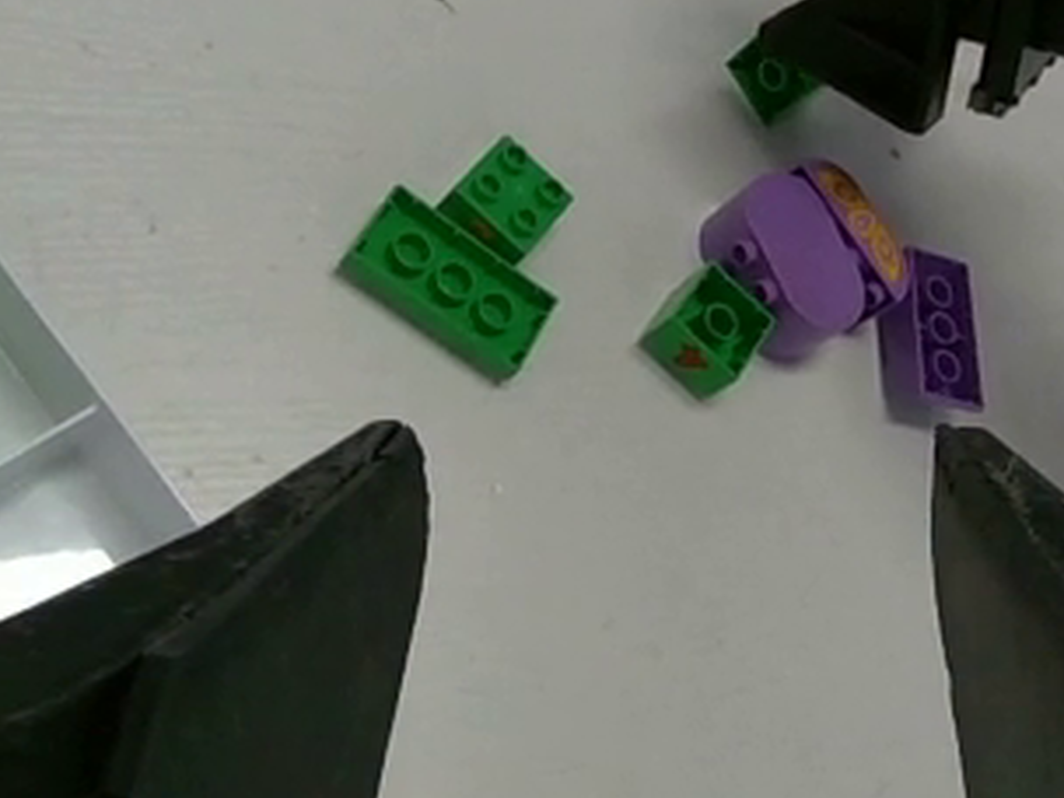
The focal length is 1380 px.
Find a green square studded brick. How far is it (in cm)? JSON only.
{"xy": [715, 323], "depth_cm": 47.9}
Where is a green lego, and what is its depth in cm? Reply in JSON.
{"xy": [435, 271], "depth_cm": 42.9}
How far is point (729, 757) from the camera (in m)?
0.432
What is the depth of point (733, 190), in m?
0.530
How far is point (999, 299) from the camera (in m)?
0.594
